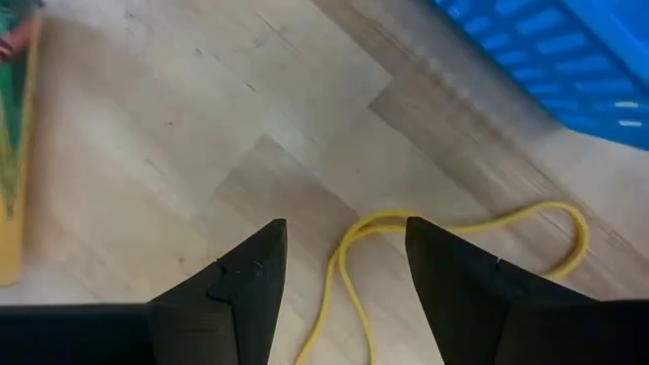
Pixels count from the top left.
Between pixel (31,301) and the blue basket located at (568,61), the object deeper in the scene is pixel (31,301).
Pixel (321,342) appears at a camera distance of 12.7cm.
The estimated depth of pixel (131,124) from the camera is 11.7cm.
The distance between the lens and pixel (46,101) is 11.6cm.
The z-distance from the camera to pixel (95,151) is 11.8cm.
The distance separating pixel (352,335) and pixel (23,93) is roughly 14.0cm.
